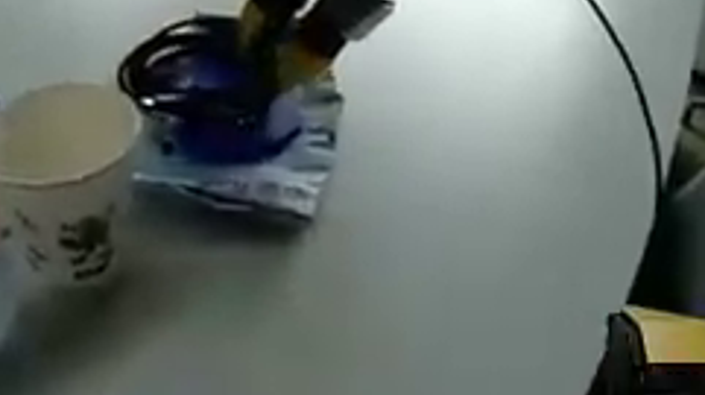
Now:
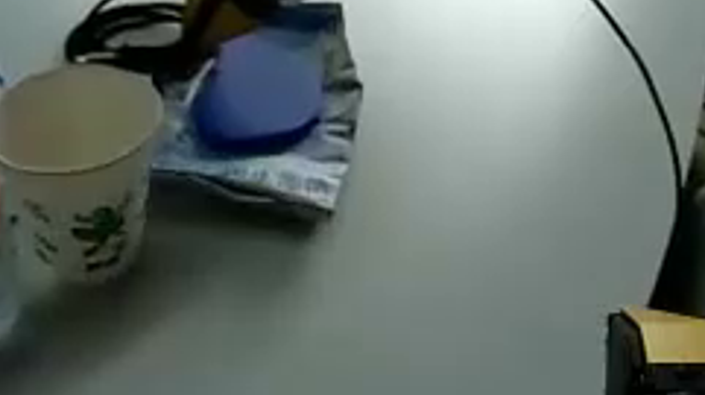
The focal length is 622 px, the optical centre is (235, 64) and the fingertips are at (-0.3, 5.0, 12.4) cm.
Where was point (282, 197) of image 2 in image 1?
[262, 205]
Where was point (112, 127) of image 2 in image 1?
[94, 139]
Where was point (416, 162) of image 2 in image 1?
[398, 169]
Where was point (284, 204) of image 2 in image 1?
[264, 211]
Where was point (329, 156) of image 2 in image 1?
[308, 165]
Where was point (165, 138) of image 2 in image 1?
[147, 151]
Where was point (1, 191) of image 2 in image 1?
out of view
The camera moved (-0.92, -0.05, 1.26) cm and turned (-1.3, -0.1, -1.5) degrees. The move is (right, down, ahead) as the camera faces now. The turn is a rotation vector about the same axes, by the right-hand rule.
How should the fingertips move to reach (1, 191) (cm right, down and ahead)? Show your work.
Match in image 1: out of view, so can't triangulate
Estimated depth: about 23.0 cm
Right of the camera: about -9.3 cm
Down from the camera: about 5.0 cm
From the fingertips = (right, down, depth) - fingertips = (-9.3, 5.0, 23.0) - (-0.3, 5.0, 12.4) = (-9.0, 0.0, 10.6) cm
Between the fingers? no
